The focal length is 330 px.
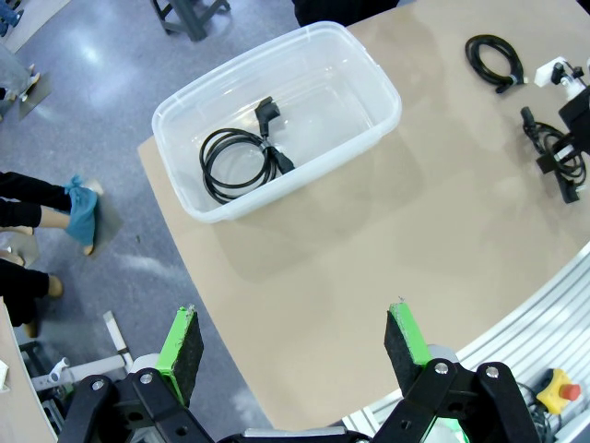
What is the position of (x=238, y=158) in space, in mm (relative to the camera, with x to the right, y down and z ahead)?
(-92, -119, 548)

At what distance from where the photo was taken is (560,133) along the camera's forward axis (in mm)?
467

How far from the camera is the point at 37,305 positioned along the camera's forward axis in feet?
5.23

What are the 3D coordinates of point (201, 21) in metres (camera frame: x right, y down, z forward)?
(-0.518, -1.174, 1.589)

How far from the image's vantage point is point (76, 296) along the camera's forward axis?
5.106ft

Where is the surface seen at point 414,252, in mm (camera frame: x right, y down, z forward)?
(188, 36, 495)

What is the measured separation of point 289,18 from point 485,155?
1.59 m

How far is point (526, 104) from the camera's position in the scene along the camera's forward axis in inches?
19.70

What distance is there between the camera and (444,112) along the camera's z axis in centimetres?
52.1

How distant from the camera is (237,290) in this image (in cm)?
52.4

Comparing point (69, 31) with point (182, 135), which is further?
point (69, 31)

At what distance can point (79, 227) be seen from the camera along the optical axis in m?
1.47

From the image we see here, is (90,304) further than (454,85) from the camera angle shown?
Yes

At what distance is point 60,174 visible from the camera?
5.545 ft

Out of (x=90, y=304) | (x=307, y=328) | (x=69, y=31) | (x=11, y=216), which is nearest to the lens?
(x=307, y=328)

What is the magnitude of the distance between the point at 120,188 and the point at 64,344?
96.5cm

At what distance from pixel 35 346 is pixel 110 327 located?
2.277ft

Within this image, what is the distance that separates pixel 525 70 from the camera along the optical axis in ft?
1.67

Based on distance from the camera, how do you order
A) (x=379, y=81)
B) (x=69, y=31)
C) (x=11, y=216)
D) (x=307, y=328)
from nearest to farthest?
(x=379, y=81)
(x=307, y=328)
(x=11, y=216)
(x=69, y=31)

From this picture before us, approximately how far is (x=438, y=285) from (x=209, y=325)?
116.5 cm

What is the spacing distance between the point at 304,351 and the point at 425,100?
1.542 ft

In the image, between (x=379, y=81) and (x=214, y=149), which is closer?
(x=379, y=81)

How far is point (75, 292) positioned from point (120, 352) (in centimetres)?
45.5
